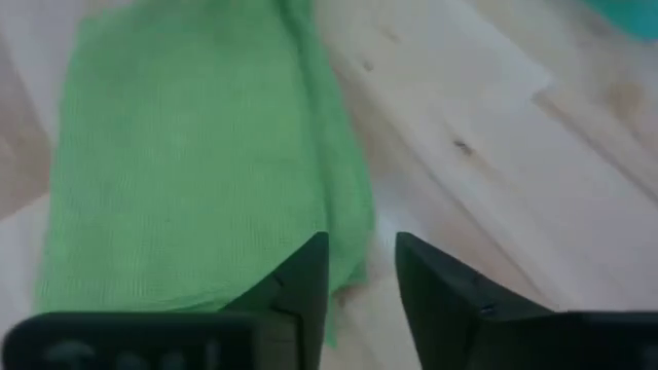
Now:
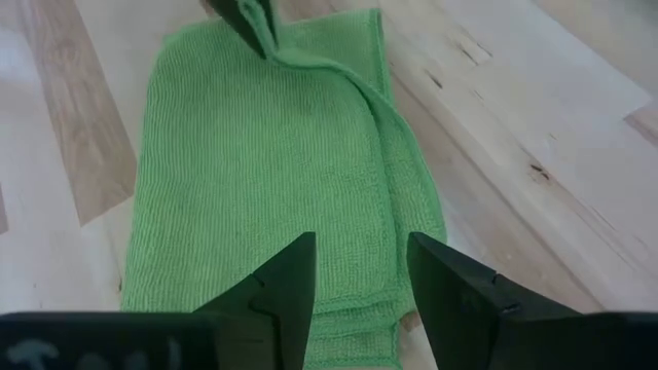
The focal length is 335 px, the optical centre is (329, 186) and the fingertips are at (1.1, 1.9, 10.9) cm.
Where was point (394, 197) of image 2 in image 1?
[326, 179]
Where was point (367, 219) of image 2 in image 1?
[300, 202]
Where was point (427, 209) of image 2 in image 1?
[357, 186]
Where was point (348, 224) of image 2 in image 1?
[281, 207]
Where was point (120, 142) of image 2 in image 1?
[35, 135]
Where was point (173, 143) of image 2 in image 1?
[94, 133]
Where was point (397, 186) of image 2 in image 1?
[329, 167]
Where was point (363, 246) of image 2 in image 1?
[296, 226]
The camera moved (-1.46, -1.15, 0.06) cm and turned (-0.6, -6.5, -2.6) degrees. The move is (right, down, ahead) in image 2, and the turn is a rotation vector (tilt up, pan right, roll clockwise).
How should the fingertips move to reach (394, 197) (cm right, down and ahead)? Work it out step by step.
In image 1: (326, 179)
Lens distortion: small
Without the rotation = (326, 179) rotated by (0.6, 6.5, 2.6) degrees = (365, 176)
Shift in x = 365 - 394 = -29 px
Pixels from centre = 365 - 329 = 36 px
Depth = (focal length * move right - pixels from centre * move ahead) / shift = (335 * (-1.46) - 36 * 0.06) / (-29) = (-489.1 - 2.16) / (-29) = -491.26 / (-29) = 16.9 cm
Right of the camera = (x - centre x) * depth / focal length = (394 - 329) * 16.9 / 335 = 3.3 cm
Down from the camera = (y - centre y) * depth / focal length = (197 - 186) * 16.9 / 335 = 0.6 cm
Offset = (right, down, depth) - fingertips = (3.3, 0.6, 16.9) - (1.1, 1.9, 10.9) = (2.2, -1.3, 6.0) cm
Would closing now pinch that exact spot? no
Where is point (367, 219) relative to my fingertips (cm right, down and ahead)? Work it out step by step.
In image 1: (300, 202)
Lens distortion: small
Without the rotation = (300, 202) rotated by (0.6, 6.5, 2.6) degrees = (337, 198)
Shift in x = 337 - 367 = -30 px
Pixels from centre = 337 - 329 = 8 px
Depth = (focal length * move right - pixels from centre * move ahead) / shift = (335 * (-1.46) - 8 * 0.06) / (-30) = (-489.1 - 0.48) / (-30) = -489.58 / (-30) = 16.3 cm
Right of the camera = (x - centre x) * depth / focal length = (367 - 329) * 16.3 / 335 = 1.8 cm
Down from the camera = (y - centre y) * depth / focal length = (219 - 186) * 16.3 / 335 = 1.6 cm
Offset = (right, down, depth) - fingertips = (1.8, 1.6, 16.3) - (1.1, 1.9, 10.9) = (0.7, -0.3, 5.4) cm
Would closing now pinch that exact spot? no
